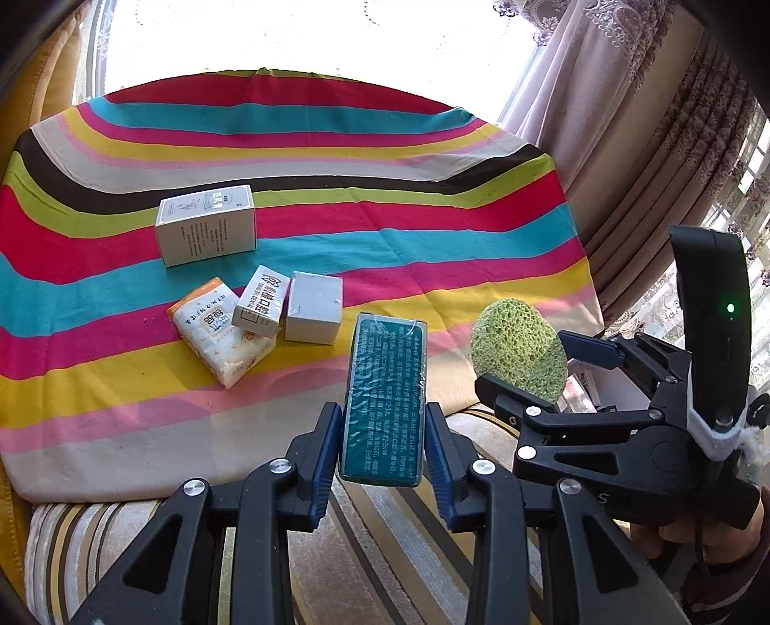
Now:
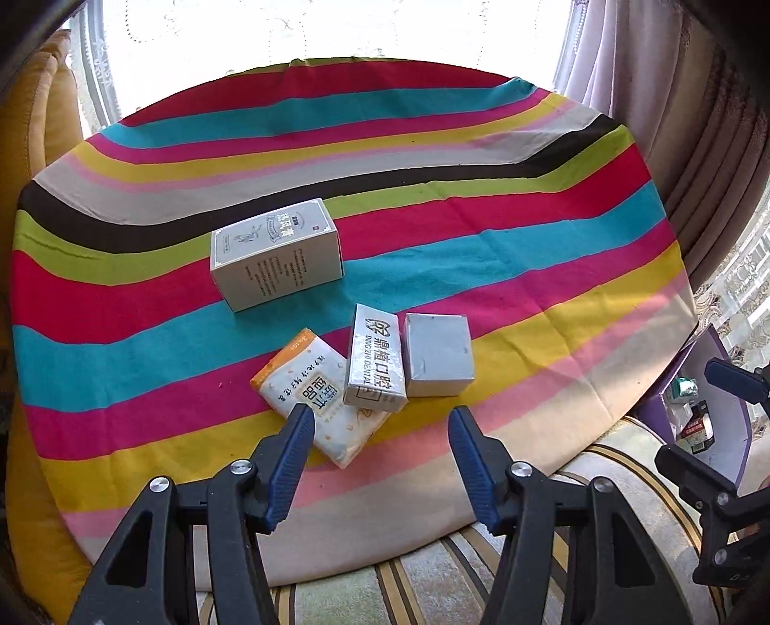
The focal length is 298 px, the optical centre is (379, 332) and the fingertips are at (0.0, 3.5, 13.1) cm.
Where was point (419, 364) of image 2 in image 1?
[295, 306]
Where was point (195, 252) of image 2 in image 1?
[145, 220]
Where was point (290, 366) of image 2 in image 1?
[199, 300]
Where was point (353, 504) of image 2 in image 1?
[232, 421]
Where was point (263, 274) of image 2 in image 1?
[193, 236]
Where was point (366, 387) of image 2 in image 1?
[248, 310]
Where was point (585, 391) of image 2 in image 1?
[458, 360]
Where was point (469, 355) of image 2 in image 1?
[339, 306]
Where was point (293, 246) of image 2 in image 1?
[219, 216]
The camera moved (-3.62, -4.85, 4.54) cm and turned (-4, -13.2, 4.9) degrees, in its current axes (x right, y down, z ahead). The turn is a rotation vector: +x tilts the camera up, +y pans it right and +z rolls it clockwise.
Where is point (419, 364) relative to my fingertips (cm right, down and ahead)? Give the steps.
Same point in image 1: (295, 306)
Lens distortion: small
With the camera's turn undone = (295, 306) rotated by (4, 13.2, -4.9) degrees = (363, 290)
Disparity in y = 290 − 364 = -74 px
Pixels from centre = 290 − 332 = -42 px
Depth = (focal length × move down − pixels from centre × move ahead) ÷ disparity = (298 × (-4.85) − (-42) × 4.54) ÷ (-74) = (-1445.3 − (-190.68)) ÷ (-74) = -1254.62 ÷ (-74) = 17.0 cm
Right of the camera = (x − centre x) × depth ÷ focal length = (419 − 379) × 17.0 ÷ 298 = 2.3 cm
Down from the camera = (y − centre y) × depth ÷ focal length = (364 − 332) × 17.0 ÷ 298 = 1.8 cm
Offset = (right, down, depth) − fingertips = (2.3, 1.8, 17.0) − (0.0, 3.5, 13.1) = (2.3, -1.7, 3.9) cm
Is that point where the fingertips would close? no
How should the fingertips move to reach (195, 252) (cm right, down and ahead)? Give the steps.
Same point in image 1: (145, 220)
Lens distortion: too large to triangulate
Estimated depth ≈ 25.8 cm
Right of the camera ≈ -19.1 cm
Down from the camera ≈ -8.3 cm
Offset = (right, down, depth) − fingertips = (-19.1, -8.3, 25.8) − (0.0, 3.5, 13.1) = (-19.1, -11.8, 12.7) cm
Is that point where the fingertips would close? no
